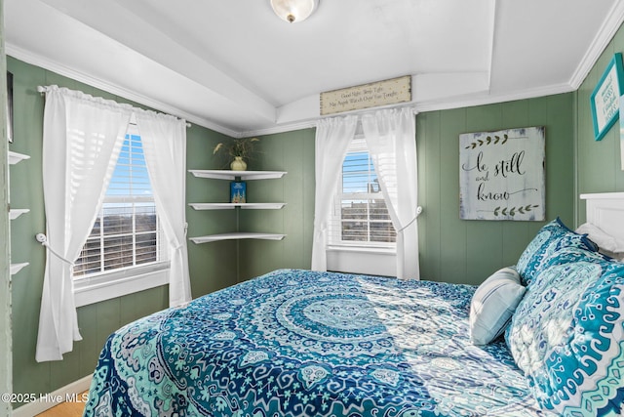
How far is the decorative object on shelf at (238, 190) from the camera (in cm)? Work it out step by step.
Endpoints: (238, 180), (238, 203)
True span ≈ 27.2 cm
Span in pixels = 203 − 180 = 23 px
Focal length ≈ 310 px
Distance = focal length × true span / span in pixels = 310 × 27.2 / 23 = 366.6 cm
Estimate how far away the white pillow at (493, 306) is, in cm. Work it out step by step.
Endpoints: (513, 267), (471, 342)
True span ≈ 36.6 cm
Span in pixels = √((513 − 471)² + (342 − 267)²) = 86 px
Distance = focal length × true span / span in pixels = 310 × 36.6 / 86 = 131.9 cm
